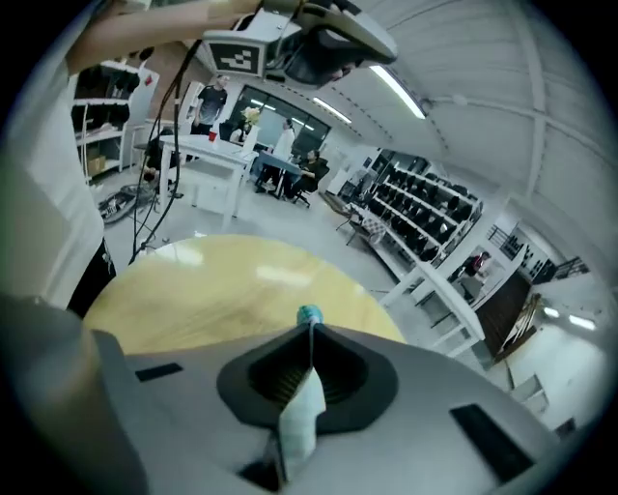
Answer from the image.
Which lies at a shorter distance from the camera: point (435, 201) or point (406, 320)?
Point (406, 320).

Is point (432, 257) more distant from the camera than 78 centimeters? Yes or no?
Yes.

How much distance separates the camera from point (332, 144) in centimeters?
479 centimeters.

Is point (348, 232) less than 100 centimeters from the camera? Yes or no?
No.

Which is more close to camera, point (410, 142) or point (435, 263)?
Point (435, 263).

